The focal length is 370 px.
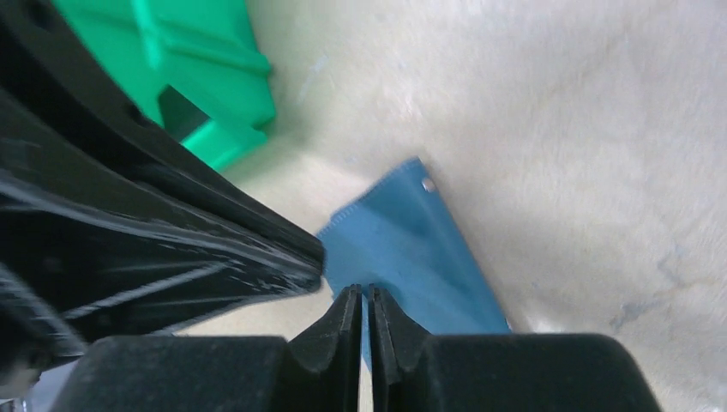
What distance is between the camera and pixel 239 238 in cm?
11.9

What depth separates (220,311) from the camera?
0.447 feet

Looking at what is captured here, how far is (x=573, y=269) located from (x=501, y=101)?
80 mm

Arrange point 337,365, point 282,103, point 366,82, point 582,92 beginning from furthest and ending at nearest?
point 282,103, point 366,82, point 582,92, point 337,365

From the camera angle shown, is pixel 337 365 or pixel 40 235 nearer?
pixel 337 365

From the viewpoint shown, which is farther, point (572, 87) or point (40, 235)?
point (572, 87)

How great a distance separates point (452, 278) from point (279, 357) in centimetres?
14.8

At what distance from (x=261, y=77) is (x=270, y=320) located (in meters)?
0.172

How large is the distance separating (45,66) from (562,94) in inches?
6.81

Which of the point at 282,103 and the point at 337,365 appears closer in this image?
the point at 337,365

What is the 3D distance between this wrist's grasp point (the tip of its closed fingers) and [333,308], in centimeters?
3.8

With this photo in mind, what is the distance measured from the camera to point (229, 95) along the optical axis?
0.713 feet

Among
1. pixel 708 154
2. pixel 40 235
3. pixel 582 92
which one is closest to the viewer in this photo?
pixel 40 235

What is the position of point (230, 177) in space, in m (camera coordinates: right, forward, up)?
(-0.109, 0.289, 0.027)

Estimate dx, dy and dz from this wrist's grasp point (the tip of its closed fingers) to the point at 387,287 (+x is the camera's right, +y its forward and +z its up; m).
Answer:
(0.011, 0.046, -0.013)

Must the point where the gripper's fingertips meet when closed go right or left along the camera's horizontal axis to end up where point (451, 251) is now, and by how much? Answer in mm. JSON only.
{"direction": "right", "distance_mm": 40}

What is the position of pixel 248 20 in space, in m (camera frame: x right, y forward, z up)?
(-0.085, 0.255, 0.132)

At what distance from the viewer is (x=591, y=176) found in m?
0.151

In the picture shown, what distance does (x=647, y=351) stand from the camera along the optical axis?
14.5cm

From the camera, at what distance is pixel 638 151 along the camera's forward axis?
14.1cm

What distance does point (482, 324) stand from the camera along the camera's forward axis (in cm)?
17.1

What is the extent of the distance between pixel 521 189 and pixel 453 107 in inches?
2.02

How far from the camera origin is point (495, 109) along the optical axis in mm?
171

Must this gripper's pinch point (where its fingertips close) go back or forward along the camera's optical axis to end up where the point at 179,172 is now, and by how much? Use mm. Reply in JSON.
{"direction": "back", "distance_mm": 32}

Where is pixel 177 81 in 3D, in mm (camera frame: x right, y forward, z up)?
(-99, 190, 67)

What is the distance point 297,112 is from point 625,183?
0.604 ft

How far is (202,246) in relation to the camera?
0.118m
